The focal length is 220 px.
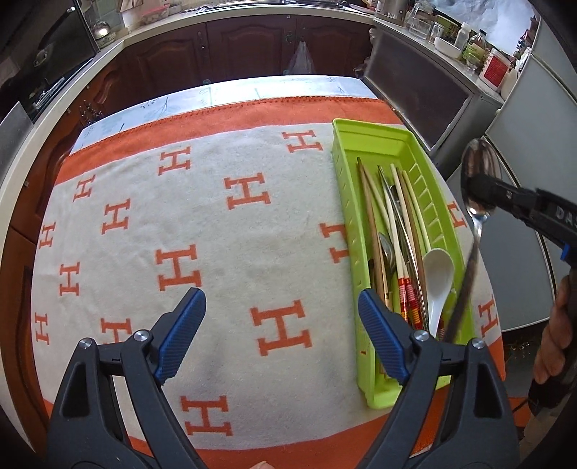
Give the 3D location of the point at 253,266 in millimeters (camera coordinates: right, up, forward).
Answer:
(-28, -38, 206)

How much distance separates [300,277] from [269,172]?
12.8cm

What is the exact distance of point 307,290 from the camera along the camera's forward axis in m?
0.198

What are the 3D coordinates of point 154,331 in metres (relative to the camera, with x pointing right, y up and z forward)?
(-0.053, -0.043, 0.073)

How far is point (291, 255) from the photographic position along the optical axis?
212 millimetres

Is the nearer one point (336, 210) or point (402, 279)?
point (402, 279)

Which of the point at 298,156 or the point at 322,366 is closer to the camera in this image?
the point at 322,366

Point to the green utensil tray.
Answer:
(346, 201)

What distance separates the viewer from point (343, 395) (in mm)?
152

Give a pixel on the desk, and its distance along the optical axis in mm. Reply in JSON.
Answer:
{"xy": [252, 90], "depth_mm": 353}

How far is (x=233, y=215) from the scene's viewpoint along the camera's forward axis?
0.229 metres

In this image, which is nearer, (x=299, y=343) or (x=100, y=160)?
(x=299, y=343)

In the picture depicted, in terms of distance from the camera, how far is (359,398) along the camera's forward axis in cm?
14.9

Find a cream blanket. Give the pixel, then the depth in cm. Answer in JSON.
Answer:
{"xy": [234, 237], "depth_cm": 21.8}

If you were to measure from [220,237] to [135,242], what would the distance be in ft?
0.343

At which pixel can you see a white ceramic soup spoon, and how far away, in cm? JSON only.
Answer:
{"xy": [437, 274], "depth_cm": 18.5}

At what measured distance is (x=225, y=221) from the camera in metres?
0.226

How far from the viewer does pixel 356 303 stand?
0.607ft

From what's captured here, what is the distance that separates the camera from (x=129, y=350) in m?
0.058

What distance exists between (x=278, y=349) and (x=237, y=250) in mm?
102

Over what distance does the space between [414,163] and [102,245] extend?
0.409 metres
